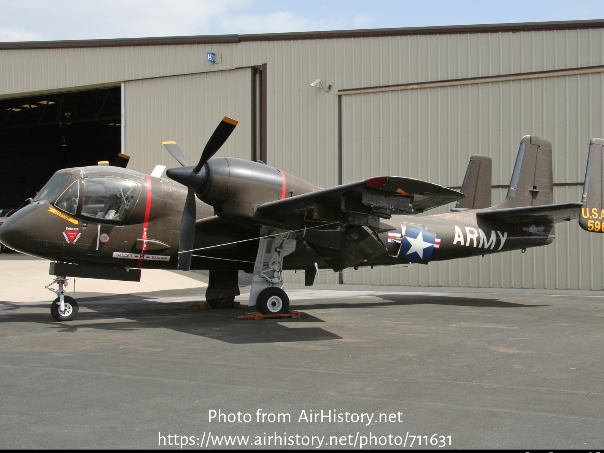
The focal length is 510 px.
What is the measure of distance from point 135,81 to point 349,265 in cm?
1689

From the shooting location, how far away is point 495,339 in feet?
29.3

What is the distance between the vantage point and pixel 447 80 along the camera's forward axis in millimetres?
20094

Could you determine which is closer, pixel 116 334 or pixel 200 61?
pixel 116 334

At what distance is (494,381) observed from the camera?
19.7 feet

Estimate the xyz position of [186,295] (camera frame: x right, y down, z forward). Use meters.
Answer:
(-4.01, 2.41, 17.84)

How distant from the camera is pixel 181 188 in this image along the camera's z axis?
11.8 metres

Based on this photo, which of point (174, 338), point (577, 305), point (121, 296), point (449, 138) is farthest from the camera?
point (449, 138)

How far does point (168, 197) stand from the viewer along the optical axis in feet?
37.7

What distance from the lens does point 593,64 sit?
18067mm

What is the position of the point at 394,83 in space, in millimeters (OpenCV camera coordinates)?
(3760, -5808, 20793)

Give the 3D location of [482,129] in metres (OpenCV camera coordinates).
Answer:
(6.93, -3.74, 19.65)

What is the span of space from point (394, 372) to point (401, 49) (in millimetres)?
16980

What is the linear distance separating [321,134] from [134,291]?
9.93m

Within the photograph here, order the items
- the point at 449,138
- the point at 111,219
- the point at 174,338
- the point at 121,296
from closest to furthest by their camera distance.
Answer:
the point at 174,338, the point at 111,219, the point at 121,296, the point at 449,138

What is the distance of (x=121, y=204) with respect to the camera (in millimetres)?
10843

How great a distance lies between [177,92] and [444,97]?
39.3 ft

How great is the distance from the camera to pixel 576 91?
60.3 feet

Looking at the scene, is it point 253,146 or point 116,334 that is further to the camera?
point 253,146

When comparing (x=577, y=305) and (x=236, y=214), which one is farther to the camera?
(x=577, y=305)

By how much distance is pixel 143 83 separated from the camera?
24281 mm

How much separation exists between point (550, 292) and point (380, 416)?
15.3 metres

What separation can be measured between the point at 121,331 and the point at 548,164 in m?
12.9
